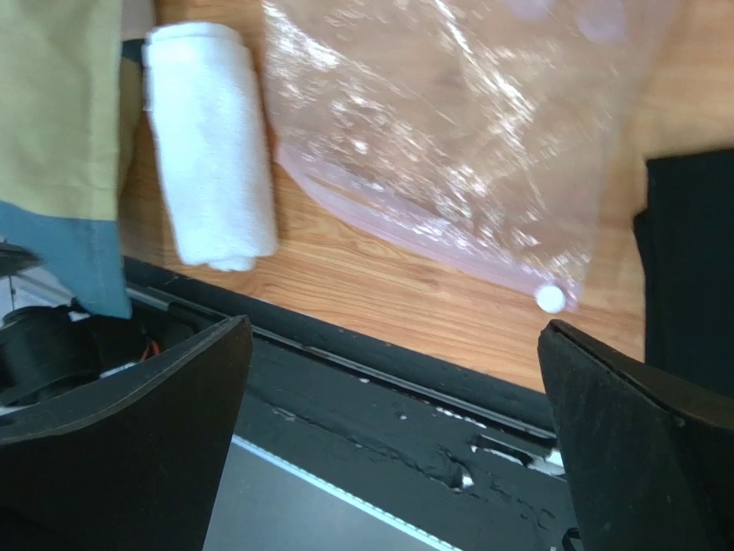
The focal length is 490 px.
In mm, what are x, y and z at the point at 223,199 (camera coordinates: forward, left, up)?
(385, 110, 59)

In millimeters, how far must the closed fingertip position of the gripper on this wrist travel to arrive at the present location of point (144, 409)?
76

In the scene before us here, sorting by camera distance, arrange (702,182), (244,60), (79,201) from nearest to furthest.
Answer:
(702,182) < (244,60) < (79,201)

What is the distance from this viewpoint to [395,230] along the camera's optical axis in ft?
1.234

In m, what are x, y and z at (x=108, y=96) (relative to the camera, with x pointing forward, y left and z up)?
(0.432, 0.222, 0.154)

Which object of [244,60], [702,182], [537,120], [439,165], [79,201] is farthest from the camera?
[79,201]

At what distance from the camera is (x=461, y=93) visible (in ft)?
1.071

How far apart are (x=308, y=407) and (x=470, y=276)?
0.682ft

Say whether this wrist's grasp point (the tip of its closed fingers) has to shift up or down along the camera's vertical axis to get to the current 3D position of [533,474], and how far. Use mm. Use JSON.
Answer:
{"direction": "down", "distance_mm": 129}

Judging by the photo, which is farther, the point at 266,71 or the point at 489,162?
the point at 266,71

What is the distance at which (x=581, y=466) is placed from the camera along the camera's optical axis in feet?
0.367

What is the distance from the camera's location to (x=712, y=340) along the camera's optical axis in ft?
0.849

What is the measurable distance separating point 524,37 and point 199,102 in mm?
235

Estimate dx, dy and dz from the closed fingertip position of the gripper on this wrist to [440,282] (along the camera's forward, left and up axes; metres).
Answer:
(0.215, -0.047, 0.011)

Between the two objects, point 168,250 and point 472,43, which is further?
point 168,250

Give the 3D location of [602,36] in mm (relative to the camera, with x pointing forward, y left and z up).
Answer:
(275, -136, 138)

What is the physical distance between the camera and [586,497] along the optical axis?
10.9 centimetres

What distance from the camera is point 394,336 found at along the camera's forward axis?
0.397m

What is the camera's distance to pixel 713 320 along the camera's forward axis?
25.7 cm

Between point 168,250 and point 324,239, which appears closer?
point 324,239

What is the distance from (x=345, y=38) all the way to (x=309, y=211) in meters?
0.137

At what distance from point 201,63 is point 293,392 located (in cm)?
28.9

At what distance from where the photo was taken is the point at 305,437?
0.469m

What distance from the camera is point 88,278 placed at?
0.480 meters

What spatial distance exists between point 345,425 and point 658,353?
10.41 inches

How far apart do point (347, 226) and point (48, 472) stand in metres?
0.340

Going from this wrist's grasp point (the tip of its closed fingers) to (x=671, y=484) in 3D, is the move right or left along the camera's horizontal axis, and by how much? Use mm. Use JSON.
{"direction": "right", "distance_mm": 40}
